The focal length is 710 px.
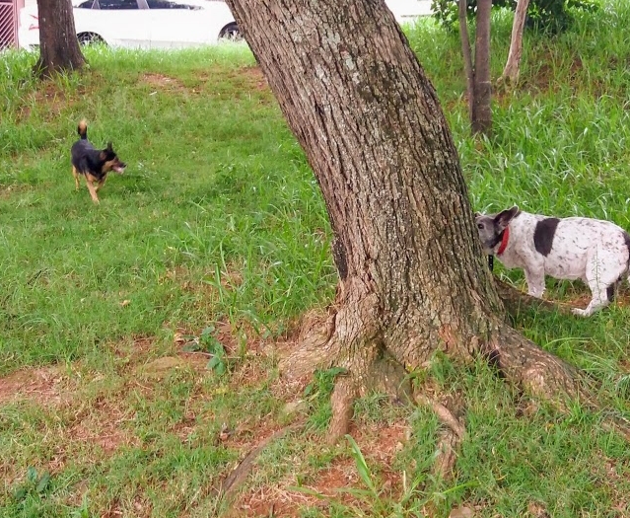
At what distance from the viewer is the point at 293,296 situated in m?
4.40

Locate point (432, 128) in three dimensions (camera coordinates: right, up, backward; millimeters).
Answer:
(515, 571, -3111)

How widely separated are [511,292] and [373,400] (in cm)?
117

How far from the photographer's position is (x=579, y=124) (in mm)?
6515

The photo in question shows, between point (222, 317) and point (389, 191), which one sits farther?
point (222, 317)

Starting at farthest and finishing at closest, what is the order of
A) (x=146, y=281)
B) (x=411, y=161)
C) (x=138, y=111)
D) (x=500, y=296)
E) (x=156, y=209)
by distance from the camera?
(x=138, y=111) → (x=156, y=209) → (x=146, y=281) → (x=500, y=296) → (x=411, y=161)

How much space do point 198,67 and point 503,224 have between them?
7152 mm

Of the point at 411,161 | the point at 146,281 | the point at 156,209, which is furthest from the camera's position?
the point at 156,209

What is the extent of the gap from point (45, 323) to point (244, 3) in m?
2.39

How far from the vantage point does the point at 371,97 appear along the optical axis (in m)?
3.01

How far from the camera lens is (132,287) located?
4.78 meters

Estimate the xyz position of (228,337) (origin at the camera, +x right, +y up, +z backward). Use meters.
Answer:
(-0.52, -0.47, -4.23)

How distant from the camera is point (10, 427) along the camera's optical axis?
3.53 meters

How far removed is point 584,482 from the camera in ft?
9.08

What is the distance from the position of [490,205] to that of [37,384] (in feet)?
11.0

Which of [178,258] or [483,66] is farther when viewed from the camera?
[483,66]

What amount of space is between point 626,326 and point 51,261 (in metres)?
3.86

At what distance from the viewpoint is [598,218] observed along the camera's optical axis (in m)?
4.98

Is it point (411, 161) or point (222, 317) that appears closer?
point (411, 161)

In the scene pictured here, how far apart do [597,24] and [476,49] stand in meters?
2.49

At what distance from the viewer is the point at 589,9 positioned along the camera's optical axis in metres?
8.38

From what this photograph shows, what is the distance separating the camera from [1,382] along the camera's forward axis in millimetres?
3952

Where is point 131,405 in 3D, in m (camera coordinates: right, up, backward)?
(-0.94, -0.75, -3.65)
